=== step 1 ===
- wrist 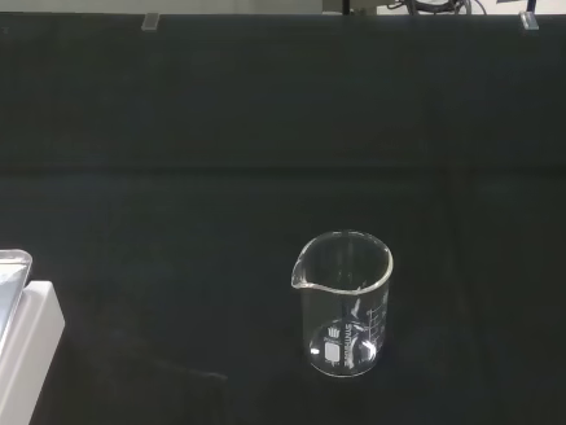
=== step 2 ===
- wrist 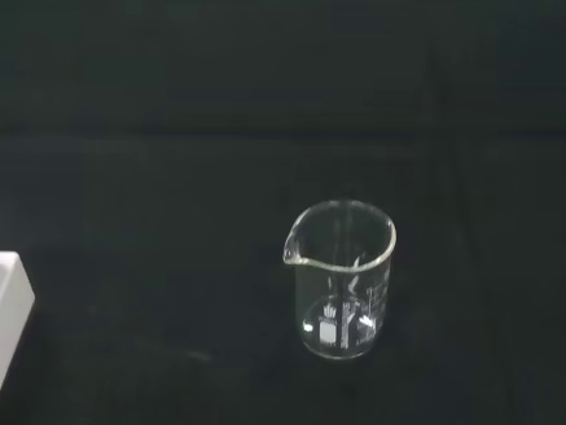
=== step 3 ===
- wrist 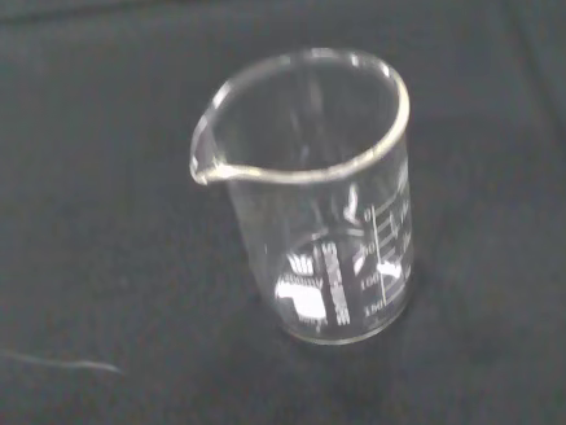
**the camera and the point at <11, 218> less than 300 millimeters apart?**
No.

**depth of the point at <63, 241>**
Approximately 375 millimeters.

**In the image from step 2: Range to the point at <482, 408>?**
Approximately 532 millimeters.

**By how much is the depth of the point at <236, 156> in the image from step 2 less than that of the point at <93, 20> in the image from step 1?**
329 millimeters.

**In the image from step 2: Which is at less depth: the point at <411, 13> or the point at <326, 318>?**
The point at <326, 318>.

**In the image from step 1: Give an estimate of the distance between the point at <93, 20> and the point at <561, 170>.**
Approximately 625 millimeters.

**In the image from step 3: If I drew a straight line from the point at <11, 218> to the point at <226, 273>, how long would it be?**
Approximately 116 millimeters.

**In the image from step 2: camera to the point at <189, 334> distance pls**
Approximately 581 millimeters.

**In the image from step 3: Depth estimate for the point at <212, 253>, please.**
Approximately 356 millimeters.

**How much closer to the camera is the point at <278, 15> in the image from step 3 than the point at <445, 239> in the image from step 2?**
174 millimeters.

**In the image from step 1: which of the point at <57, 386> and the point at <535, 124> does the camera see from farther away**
The point at <535, 124>.

